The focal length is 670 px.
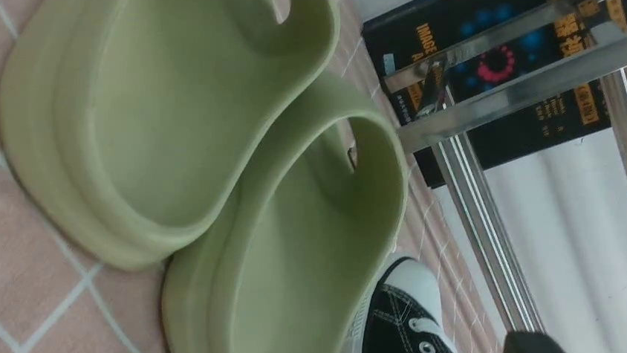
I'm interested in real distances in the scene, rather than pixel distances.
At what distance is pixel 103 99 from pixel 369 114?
13.8 cm

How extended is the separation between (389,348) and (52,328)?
207 millimetres

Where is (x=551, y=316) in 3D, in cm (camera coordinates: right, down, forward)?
(34.2, 20.2, 94.3)

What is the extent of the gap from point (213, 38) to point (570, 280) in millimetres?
729

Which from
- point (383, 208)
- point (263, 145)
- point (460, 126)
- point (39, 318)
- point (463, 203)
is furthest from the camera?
point (463, 203)

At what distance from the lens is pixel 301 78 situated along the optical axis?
0.325 metres

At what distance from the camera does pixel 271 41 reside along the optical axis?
37.5 centimetres

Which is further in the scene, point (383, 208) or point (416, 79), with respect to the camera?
point (416, 79)

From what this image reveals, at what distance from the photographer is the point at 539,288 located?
3.033 feet

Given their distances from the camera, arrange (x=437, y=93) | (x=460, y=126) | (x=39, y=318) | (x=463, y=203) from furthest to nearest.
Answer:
1. (x=437, y=93)
2. (x=463, y=203)
3. (x=460, y=126)
4. (x=39, y=318)

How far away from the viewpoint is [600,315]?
931 mm

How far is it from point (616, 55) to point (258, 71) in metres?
0.273

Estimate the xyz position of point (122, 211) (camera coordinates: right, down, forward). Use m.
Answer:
(-0.062, 0.011, 0.220)

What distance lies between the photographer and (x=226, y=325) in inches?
9.81

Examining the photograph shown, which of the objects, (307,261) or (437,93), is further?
(437,93)

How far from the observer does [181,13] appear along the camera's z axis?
0.328 metres

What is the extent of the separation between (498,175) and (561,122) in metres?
0.123

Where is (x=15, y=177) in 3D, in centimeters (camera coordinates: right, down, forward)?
(-9.6, 0.0, 22.2)

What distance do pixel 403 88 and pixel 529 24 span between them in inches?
5.78

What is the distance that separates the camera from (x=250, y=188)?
11.70 inches

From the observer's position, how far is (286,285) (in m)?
0.326

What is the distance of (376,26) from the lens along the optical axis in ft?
2.380
